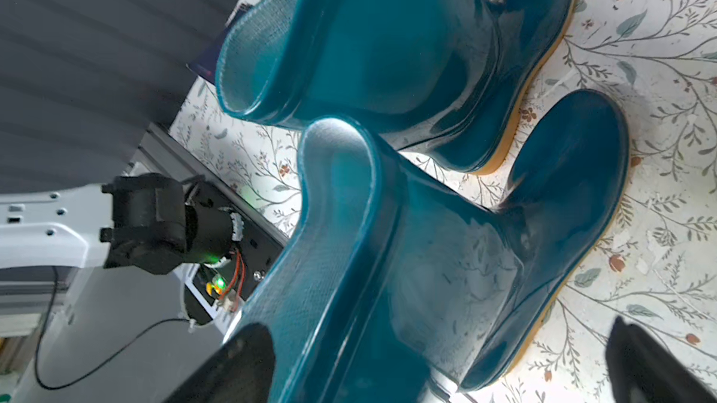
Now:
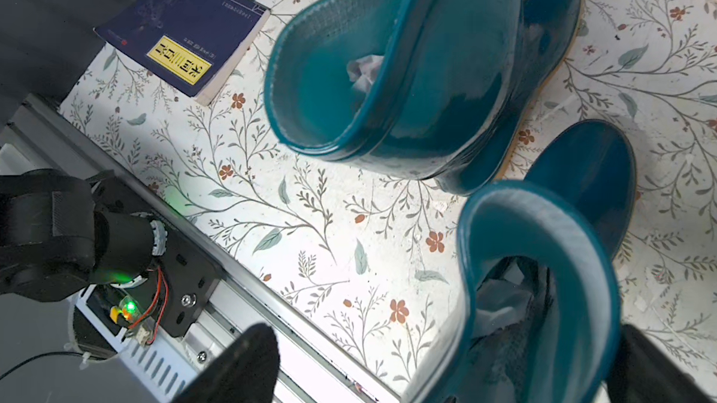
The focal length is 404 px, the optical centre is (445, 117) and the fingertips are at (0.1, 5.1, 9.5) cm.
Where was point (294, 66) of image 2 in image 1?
[241, 62]
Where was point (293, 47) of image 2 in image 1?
[240, 46]
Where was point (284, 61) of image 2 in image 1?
[231, 59]
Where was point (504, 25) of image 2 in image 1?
[436, 14]
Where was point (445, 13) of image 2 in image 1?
[348, 6]
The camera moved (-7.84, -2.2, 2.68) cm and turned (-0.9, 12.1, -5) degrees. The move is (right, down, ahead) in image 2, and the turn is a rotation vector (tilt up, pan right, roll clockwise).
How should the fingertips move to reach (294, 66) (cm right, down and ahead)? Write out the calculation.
Match in image 1: (241, 62)
Lens distortion: small
With the camera's turn undone = (241, 62) rotated by (0.9, -12.1, 5) degrees = (126, 23)
Parallax in x = 126 - 294 = -168 px
Pixels from centre = 126 - 445 = -319 px
Depth = (focal length × move right - pixels from centre × move ahead) / parallax = (404 × (-7.84) - (-319) × 2.68) / (-168) = (-3167.36 - (-854.92)) / (-168) = -2312.44 / (-168) = 13.8 cm
Right of the camera = (x - centre x) × depth / focal length = (294 - 445) × 13.8 / 404 = -5.2 cm
Down from the camera = (y - centre y) × depth / focal length = (66 - 117) × 13.8 / 404 = -1.7 cm
From the fingertips = (right, down, depth) - fingertips = (-5.2, -1.7, 13.8) - (0.1, 5.1, 9.5) = (-5.3, -6.8, 4.3) cm
Between the fingers? no
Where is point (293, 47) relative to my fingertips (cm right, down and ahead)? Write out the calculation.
Match in image 1: (240, 46)
Lens distortion: small
With the camera's turn undone = (240, 46) rotated by (0.9, -12.1, 5) degrees = (126, 4)
Parallax in x = 126 - 293 = -167 px
Pixels from centre = 126 - 445 = -319 px
Depth = (focal length × move right - pixels from centre × move ahead) / parallax = (404 × (-7.84) - (-319) × 2.68) / (-167) = (-3167.36 - (-854.92)) / (-167) = -2312.44 / (-167) = 13.8 cm
Right of the camera = (x - centre x) × depth / focal length = (293 - 445) × 13.8 / 404 = -5.2 cm
Down from the camera = (y - centre y) × depth / focal length = (47 - 117) × 13.8 / 404 = -2.4 cm
From the fingertips = (right, down, depth) - fingertips = (-5.2, -2.4, 13.8) - (0.1, 5.1, 9.5) = (-5.3, -7.5, 4.3) cm
Between the fingers? no
